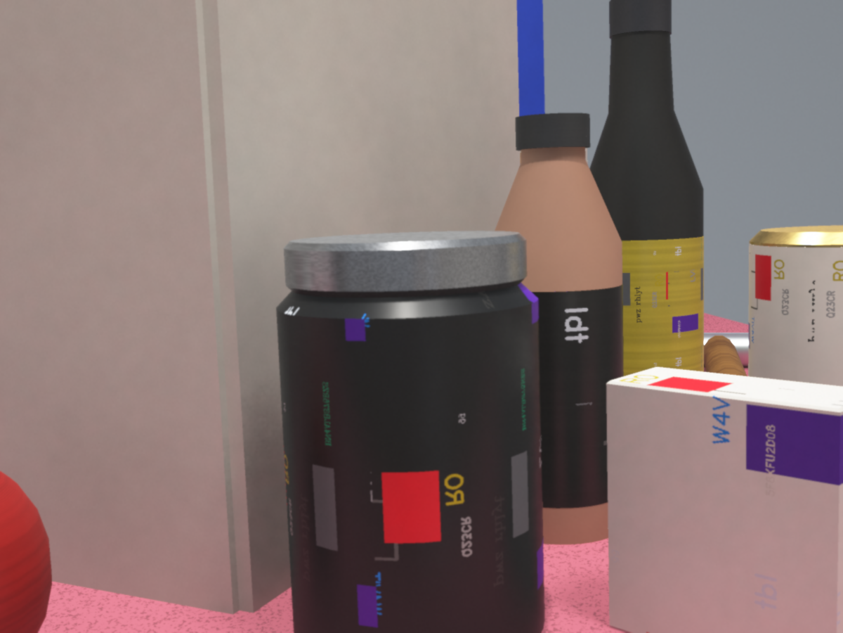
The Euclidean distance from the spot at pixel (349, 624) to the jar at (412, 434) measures 0.059 m.
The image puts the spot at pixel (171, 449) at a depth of 0.336 m.
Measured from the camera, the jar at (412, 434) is 0.263 m away.
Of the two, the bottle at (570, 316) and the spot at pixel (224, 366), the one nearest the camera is the spot at pixel (224, 366).
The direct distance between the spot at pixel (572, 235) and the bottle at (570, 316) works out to 0.031 m.
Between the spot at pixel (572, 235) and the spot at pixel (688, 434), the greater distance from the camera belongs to the spot at pixel (572, 235).
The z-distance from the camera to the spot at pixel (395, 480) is 0.265 m.
